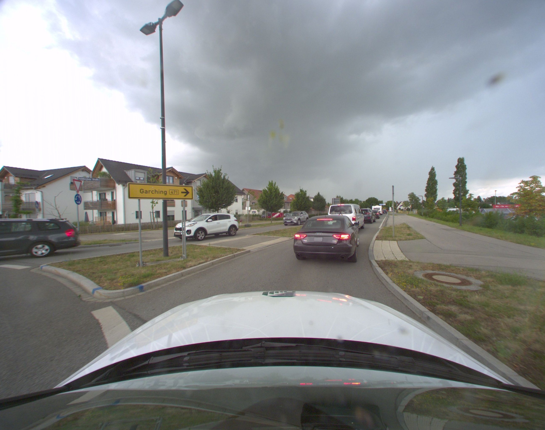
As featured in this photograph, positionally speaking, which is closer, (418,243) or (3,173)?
(418,243)

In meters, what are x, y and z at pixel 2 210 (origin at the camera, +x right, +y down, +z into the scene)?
(-39.16, -0.49, 29.16)

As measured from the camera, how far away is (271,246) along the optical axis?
9.61m

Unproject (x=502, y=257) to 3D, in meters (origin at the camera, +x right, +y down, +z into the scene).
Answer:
(6.38, 1.22, 5.74)

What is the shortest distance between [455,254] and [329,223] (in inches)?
168

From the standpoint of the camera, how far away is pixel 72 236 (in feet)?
28.0

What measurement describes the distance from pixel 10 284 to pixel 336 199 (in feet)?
209

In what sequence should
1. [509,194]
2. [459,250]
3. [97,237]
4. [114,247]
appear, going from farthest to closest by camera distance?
[509,194]
[97,237]
[114,247]
[459,250]

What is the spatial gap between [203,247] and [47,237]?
19.2 ft

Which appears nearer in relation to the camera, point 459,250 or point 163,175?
point 459,250

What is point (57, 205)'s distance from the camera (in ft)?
102

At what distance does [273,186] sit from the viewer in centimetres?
3371

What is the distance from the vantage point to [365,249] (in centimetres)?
785

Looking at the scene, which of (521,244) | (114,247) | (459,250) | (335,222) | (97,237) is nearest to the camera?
(335,222)

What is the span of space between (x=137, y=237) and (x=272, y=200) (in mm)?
19708

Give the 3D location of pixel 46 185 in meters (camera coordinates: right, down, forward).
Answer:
(-33.43, -4.00, 29.67)

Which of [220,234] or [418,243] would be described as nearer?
[418,243]

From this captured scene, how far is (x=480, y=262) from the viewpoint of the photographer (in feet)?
17.2

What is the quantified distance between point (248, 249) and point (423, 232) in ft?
36.8

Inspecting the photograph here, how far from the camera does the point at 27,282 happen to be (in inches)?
195

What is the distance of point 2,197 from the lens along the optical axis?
2917 centimetres

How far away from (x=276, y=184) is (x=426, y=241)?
26.4m

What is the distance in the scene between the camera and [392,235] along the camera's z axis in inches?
420
